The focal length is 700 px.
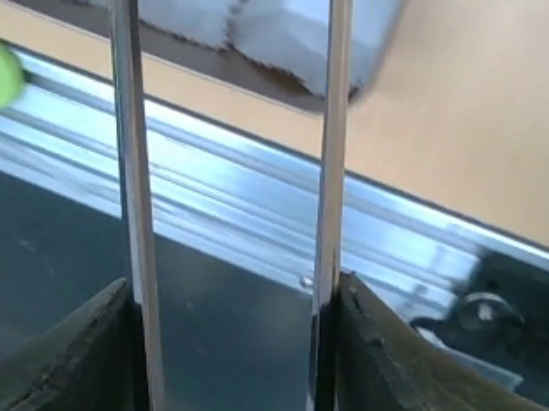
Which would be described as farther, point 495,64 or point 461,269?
point 461,269

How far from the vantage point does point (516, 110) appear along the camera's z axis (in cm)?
31.7

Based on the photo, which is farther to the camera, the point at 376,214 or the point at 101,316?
the point at 376,214

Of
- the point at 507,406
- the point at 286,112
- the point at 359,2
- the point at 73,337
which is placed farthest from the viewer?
the point at 286,112

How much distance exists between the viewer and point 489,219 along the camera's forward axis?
35.3cm

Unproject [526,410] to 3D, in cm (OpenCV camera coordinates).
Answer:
(2.8, 2.3, 7.8)

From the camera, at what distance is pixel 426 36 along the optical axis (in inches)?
12.18

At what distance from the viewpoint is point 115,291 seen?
0.424 ft

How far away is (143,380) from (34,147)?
1.032 ft

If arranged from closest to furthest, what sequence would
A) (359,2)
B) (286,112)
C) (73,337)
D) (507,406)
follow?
(507,406) < (73,337) < (359,2) < (286,112)

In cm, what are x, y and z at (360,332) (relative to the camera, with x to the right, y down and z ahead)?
(1.3, 2.0, 10.9)

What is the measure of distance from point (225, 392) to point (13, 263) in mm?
174

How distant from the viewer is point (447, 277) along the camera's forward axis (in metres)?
0.386

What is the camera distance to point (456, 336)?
40.4cm

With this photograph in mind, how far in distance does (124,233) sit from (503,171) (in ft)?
0.750

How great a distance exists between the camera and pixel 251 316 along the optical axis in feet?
1.449

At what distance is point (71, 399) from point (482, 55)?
0.260m

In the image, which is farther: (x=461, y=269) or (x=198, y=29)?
(x=461, y=269)

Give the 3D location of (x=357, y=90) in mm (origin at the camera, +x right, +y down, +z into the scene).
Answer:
(35, -48, 295)

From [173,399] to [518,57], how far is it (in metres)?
0.347

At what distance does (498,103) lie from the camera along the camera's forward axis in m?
0.317

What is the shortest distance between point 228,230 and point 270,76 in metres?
0.132

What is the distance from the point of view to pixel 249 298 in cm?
43.3
